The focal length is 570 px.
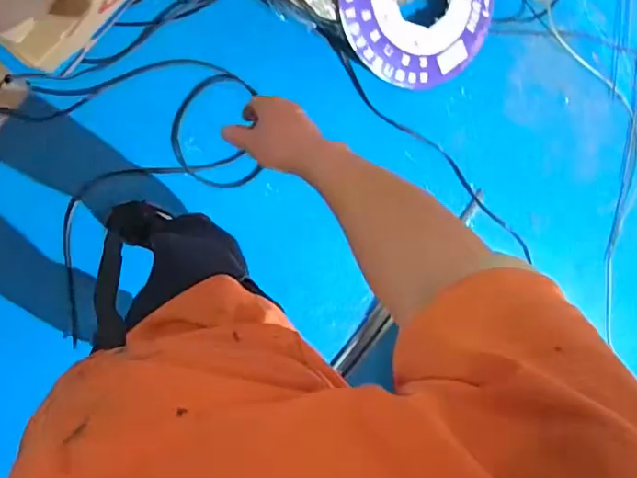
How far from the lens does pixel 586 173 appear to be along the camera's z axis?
1.579 m

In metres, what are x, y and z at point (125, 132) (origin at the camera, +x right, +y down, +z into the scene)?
(-0.410, -0.228, 1.145)

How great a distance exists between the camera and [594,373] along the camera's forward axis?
225 mm

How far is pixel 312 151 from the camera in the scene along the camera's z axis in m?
0.527

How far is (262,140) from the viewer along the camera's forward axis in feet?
1.814

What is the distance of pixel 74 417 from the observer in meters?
0.331

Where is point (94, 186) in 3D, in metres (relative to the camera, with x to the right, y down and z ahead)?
(-0.481, -0.111, 1.147)

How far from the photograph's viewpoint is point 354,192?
484 millimetres

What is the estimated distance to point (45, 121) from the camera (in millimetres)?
1084

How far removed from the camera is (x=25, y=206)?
111.4 centimetres

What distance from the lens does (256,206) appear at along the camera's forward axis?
129.5 centimetres
